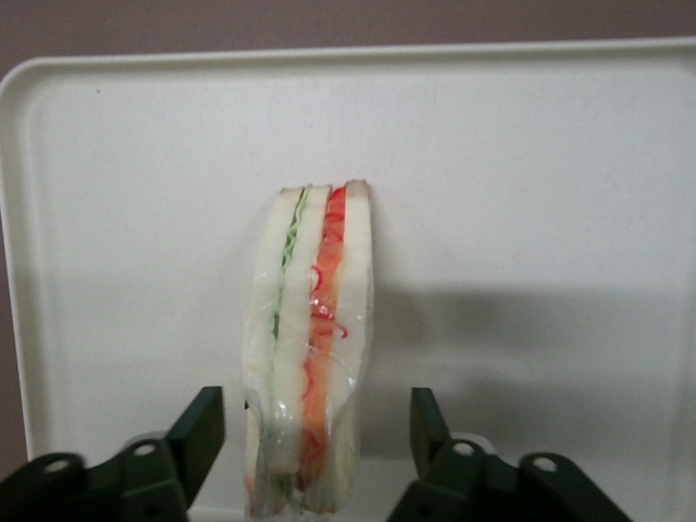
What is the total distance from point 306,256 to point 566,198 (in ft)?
0.444

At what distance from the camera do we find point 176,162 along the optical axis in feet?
0.744

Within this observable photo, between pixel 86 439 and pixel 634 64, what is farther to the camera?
pixel 86 439

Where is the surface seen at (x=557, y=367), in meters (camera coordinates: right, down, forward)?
(0.109, 0.053, 0.222)

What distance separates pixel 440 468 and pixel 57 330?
9.54 inches

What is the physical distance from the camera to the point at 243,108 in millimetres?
220

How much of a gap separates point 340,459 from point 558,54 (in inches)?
8.06

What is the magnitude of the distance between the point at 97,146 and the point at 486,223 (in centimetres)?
21.3

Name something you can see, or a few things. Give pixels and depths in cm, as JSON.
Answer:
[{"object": "sandwich", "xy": [310, 347], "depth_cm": 15.6}, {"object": "cream tray", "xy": [522, 185], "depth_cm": 21.2}]

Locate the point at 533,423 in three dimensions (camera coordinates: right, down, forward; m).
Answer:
(0.099, 0.085, 0.227)

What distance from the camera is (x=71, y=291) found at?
243 millimetres

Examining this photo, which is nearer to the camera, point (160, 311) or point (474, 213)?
point (474, 213)

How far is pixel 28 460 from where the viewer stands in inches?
9.98

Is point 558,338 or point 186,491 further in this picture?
point 558,338

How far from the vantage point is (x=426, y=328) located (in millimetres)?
226

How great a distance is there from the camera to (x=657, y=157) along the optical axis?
205 mm

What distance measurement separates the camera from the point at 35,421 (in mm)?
250

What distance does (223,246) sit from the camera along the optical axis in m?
0.231
